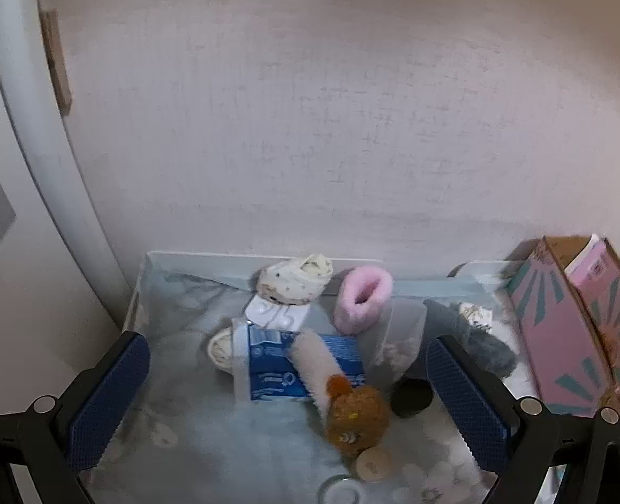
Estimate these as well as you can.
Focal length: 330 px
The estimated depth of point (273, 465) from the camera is 9.3 inches.
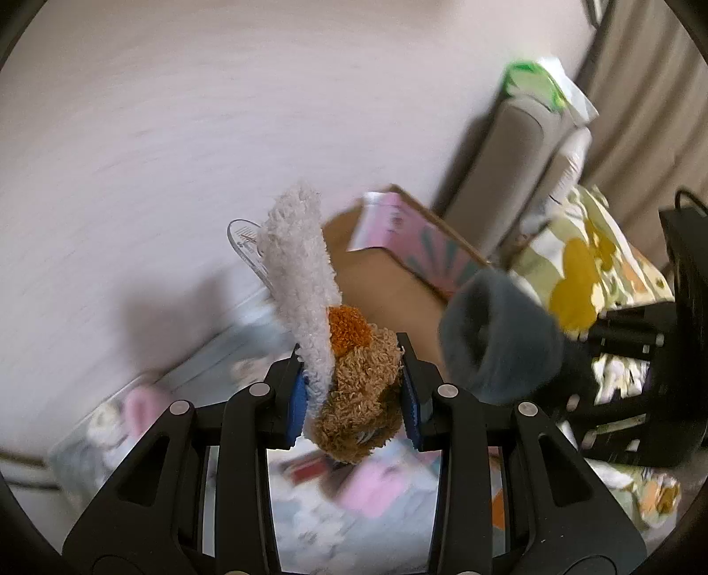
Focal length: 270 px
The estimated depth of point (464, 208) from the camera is 17.9 inches.
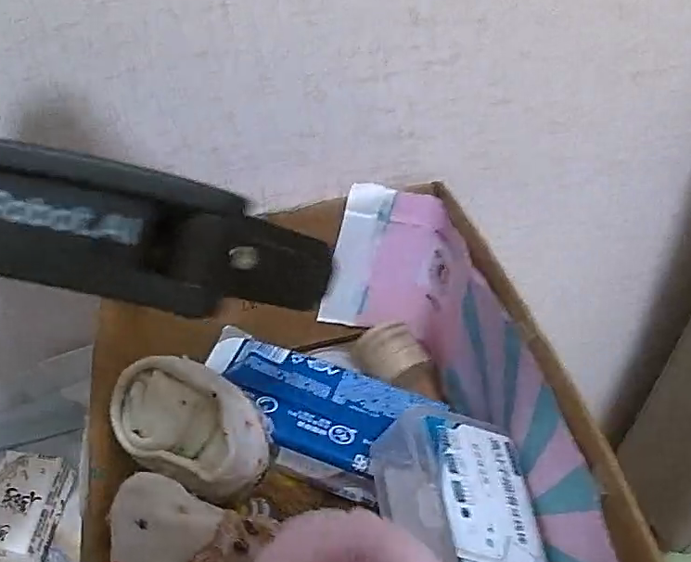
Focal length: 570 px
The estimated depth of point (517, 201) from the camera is 11.7 inches.
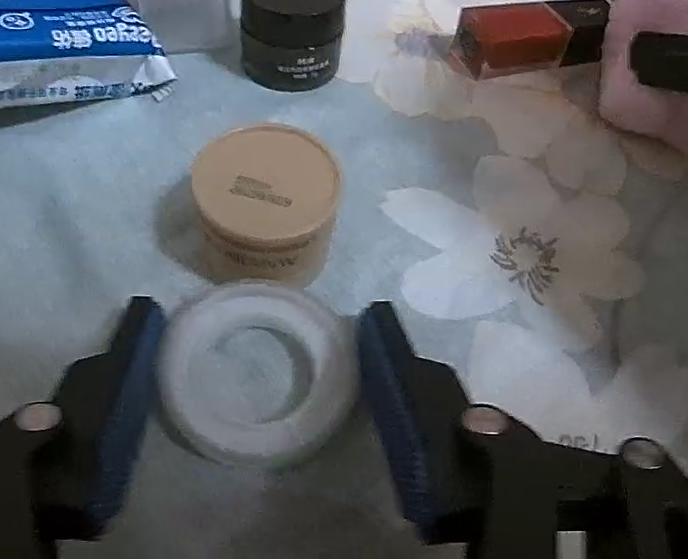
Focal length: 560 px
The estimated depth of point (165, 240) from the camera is 4.9 inches.
